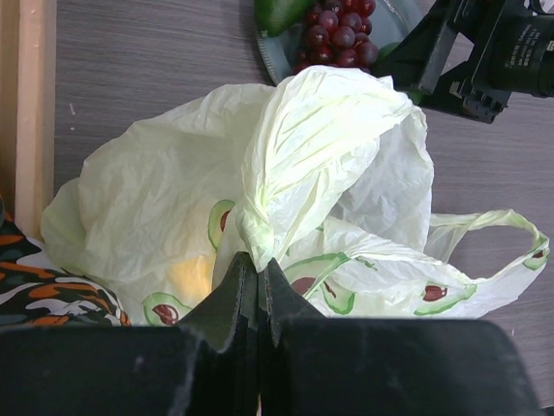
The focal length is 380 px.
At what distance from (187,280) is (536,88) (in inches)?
11.88

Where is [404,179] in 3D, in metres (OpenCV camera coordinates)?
(0.107, -0.023, 0.324)

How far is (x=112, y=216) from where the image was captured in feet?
0.836

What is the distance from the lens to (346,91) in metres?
0.157

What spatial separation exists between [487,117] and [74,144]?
374 mm

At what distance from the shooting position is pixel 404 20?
18.01 inches

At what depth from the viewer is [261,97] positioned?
0.200 m

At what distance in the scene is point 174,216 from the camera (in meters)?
0.251

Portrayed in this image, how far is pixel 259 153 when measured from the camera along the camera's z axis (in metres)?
0.138

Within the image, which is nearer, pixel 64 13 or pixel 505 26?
pixel 505 26

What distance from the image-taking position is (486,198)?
1.597ft

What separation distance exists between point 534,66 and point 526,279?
18.6 centimetres

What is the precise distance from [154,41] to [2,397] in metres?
0.391

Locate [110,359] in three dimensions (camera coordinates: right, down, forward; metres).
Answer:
(-0.014, 0.013, 0.031)

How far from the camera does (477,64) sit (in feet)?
1.018

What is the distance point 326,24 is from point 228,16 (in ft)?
0.358

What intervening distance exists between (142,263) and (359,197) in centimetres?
18.0

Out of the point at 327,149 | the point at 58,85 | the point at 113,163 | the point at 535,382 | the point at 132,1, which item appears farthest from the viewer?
the point at 535,382

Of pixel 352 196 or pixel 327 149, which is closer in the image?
pixel 327 149

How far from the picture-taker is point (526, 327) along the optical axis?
48.6 centimetres

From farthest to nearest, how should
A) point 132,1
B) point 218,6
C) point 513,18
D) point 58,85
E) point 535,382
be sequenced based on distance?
point 535,382
point 218,6
point 132,1
point 58,85
point 513,18

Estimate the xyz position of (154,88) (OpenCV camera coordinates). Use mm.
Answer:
(-116, -113, 359)

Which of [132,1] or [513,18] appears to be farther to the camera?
[132,1]
